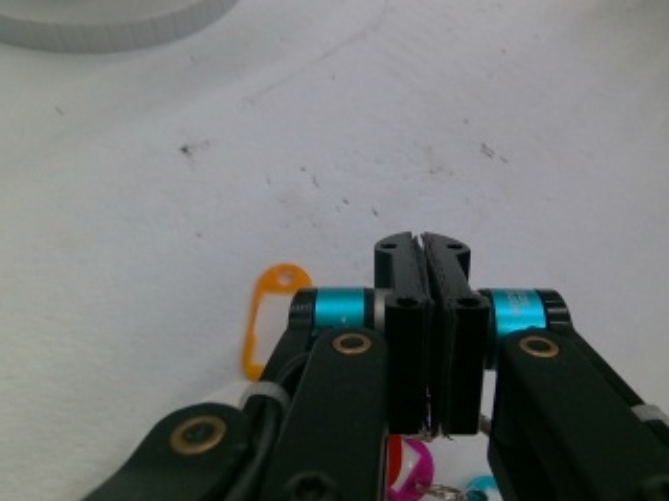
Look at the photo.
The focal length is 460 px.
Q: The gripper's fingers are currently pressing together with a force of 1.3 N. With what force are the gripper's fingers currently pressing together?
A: The gripper's fingers are pressing together with a force of 1.3 N.
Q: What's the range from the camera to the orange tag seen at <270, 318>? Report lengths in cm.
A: About 17.6 cm
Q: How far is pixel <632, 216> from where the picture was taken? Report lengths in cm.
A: About 22.2 cm
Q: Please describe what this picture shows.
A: A black robotic gripper with bright blue cylindrical joints is positioned above a white, lightly marked surface, with several colourful key tags partly hidden behind it and a round, ridged white object at the upper left.
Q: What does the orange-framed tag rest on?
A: The orange-framed tag rests on the white surface.
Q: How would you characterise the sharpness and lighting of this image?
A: The image is somewhat soft and grainy, with diffuse, fairly even lighting.
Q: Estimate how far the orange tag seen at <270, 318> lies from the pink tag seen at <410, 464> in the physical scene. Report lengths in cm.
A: About 7.3 cm
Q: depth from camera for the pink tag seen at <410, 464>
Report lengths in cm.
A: About 15.7 cm
